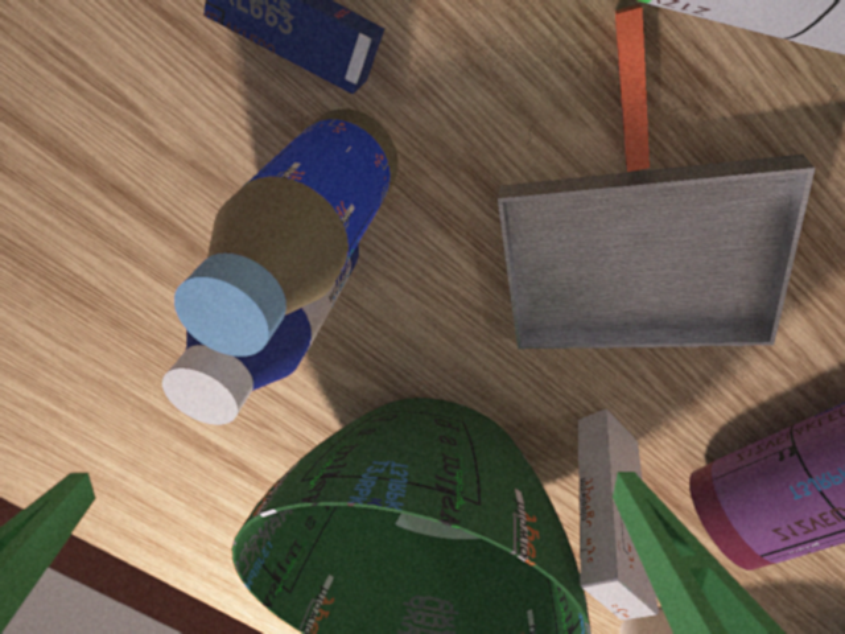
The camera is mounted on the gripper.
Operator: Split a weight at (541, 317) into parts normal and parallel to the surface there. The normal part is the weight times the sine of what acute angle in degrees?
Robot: about 90 deg
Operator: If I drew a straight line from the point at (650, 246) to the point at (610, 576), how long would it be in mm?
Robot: about 153 mm
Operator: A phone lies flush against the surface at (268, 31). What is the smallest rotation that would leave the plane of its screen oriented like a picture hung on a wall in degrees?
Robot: about 90 deg
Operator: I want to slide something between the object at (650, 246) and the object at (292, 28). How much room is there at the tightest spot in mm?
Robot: about 75 mm
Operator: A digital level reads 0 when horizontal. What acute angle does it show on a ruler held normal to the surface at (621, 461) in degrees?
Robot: about 0 deg
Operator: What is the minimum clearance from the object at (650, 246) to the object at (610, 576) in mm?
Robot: about 59 mm
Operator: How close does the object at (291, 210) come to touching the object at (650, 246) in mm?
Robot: about 49 mm
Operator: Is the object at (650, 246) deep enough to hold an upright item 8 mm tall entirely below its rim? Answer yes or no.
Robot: yes
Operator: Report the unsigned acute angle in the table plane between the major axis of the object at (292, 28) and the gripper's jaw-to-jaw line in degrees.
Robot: about 23 deg
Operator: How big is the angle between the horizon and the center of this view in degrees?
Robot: about 50 deg
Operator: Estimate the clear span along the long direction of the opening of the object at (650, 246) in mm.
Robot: about 117 mm
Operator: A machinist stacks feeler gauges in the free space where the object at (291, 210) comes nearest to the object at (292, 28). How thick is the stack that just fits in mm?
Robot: about 14 mm
